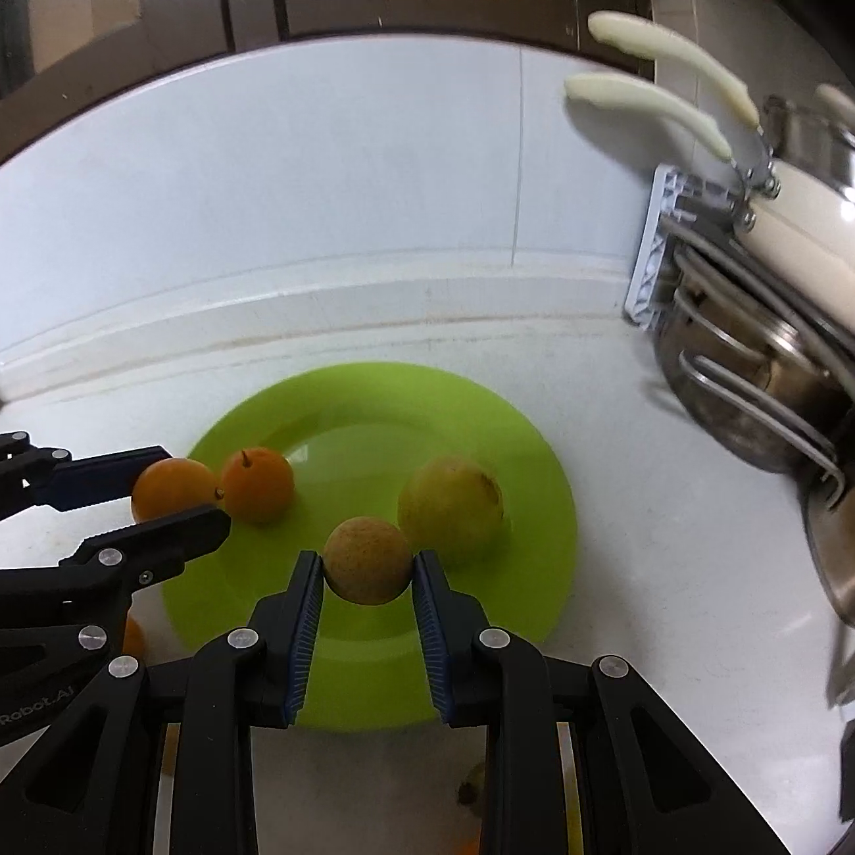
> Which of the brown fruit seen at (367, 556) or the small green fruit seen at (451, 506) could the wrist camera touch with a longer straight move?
the small green fruit
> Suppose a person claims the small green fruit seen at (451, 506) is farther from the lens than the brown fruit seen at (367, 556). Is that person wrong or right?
right
